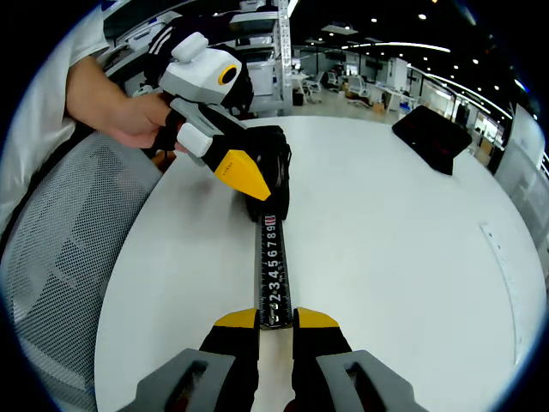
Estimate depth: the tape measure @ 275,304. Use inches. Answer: Roughly 4.4 inches.
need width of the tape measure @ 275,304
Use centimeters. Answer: Maybe 1.9 centimeters.
